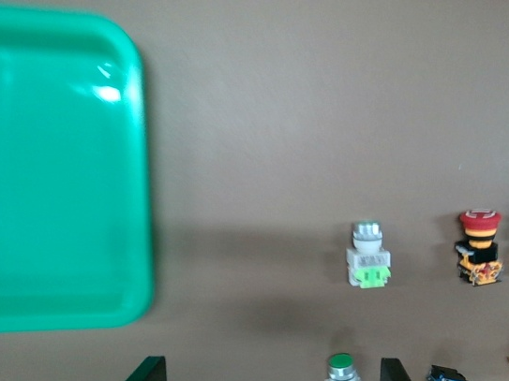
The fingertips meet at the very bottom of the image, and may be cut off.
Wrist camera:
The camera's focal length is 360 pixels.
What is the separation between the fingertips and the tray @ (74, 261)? About 26.9 centimeters.
